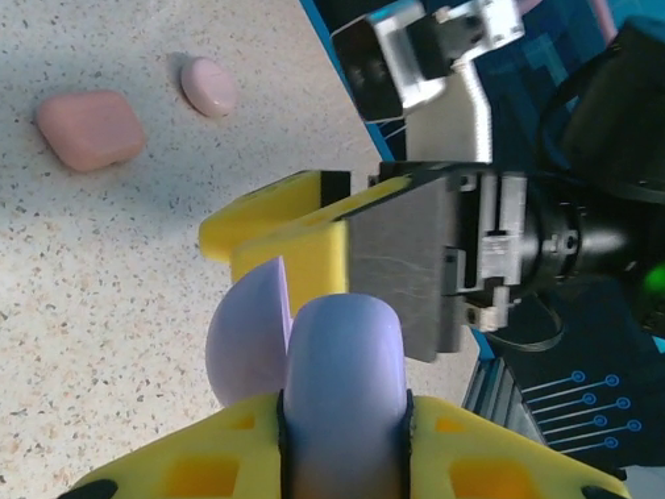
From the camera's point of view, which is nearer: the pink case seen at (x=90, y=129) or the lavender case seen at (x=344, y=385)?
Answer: The lavender case, it seems.
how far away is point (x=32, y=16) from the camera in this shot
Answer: The camera is 30.7 cm from point (x=32, y=16).
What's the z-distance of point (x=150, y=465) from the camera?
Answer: 7.0 cm or so.
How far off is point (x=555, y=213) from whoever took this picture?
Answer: That's 21.9 cm.
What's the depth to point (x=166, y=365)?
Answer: The depth is 29.1 cm.
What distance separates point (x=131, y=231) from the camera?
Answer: About 30.7 cm.
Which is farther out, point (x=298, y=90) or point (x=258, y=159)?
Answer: That's point (x=298, y=90).
